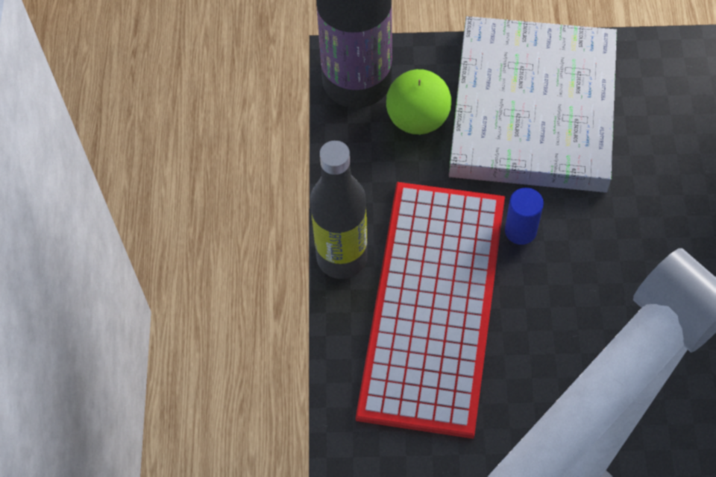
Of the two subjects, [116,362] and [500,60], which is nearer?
[500,60]

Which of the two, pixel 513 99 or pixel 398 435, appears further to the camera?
pixel 513 99

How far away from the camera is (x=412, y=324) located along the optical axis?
4.564 feet

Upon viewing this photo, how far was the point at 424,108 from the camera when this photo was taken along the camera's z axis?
4.812ft

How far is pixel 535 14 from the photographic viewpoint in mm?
2703

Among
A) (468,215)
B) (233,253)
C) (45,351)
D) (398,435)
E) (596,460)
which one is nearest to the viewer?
(596,460)

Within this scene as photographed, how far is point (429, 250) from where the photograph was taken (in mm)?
1431

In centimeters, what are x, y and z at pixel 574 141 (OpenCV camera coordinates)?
(26.0, -11.6, 147.7)

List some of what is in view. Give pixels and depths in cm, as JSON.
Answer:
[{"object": "cylinder", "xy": [523, 215], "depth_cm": 138.9}, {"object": "box", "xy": [535, 104], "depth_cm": 150.3}]

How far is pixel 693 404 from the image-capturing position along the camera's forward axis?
4.446 feet

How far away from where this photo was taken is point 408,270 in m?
1.419

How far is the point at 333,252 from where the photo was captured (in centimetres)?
137.6

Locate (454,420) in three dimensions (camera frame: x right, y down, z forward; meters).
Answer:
(0.105, 0.198, 1.334)

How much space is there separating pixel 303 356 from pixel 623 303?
102.4 cm

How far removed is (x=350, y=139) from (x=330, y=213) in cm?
24.0

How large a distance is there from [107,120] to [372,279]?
4.333ft

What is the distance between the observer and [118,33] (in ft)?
8.866

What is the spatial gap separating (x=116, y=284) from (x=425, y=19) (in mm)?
1007
